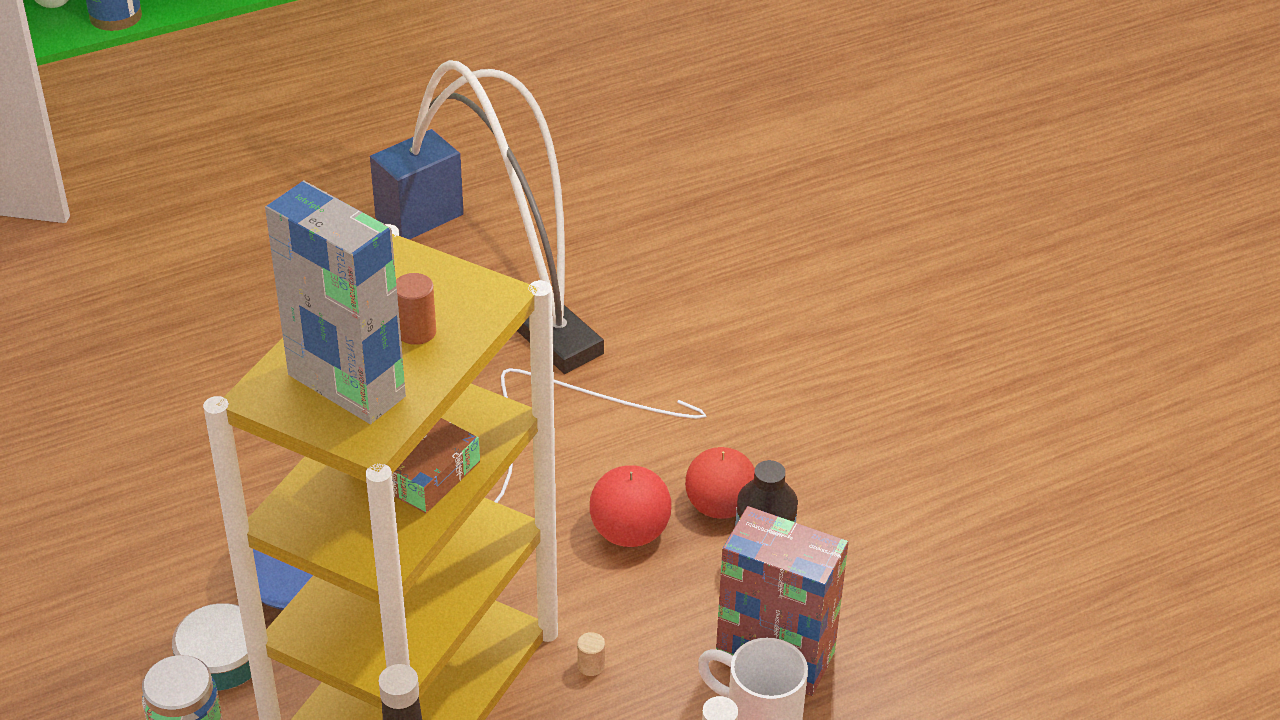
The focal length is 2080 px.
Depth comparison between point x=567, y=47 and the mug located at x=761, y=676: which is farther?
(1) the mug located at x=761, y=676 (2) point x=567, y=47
2
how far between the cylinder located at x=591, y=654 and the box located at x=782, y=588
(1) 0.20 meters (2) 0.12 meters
1
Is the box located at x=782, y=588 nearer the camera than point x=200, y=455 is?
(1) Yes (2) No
1
